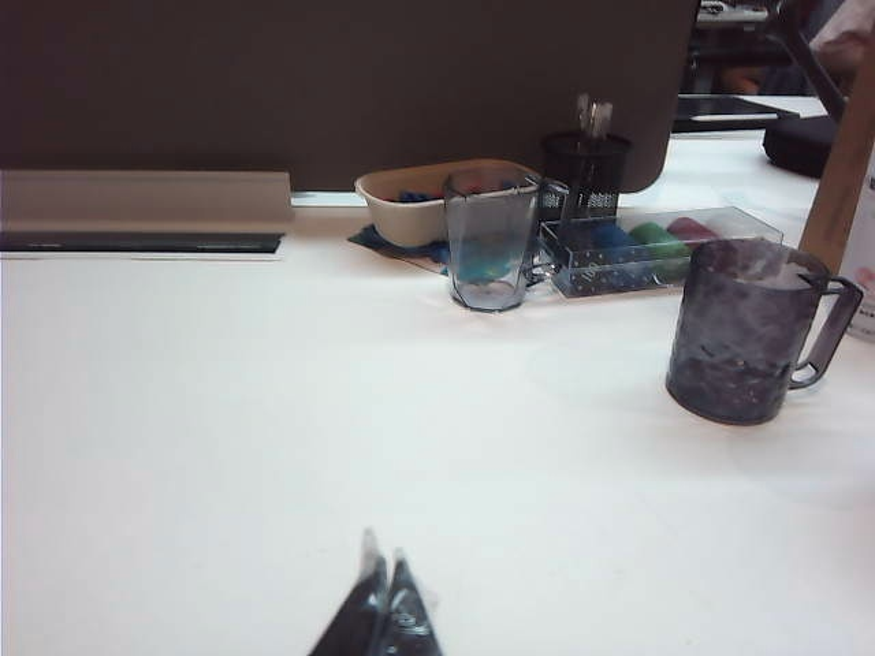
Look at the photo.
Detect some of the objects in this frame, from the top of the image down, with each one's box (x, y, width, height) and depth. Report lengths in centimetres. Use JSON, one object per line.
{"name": "black mesh pen holder", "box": [541, 131, 91, 88], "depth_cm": 61.3}
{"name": "beige plastic bowl", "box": [355, 159, 178, 88], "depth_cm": 58.1}
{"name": "clear glass mug", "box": [443, 167, 124, 145], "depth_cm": 46.8}
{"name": "clear plastic tray", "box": [540, 206, 243, 91], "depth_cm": 54.0}
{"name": "green clay block", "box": [629, 221, 61, 63], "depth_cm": 54.8}
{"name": "blue clay block", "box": [570, 221, 84, 73], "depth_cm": 53.4}
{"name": "dark gray plastic mug", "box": [666, 239, 197, 186], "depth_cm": 35.8}

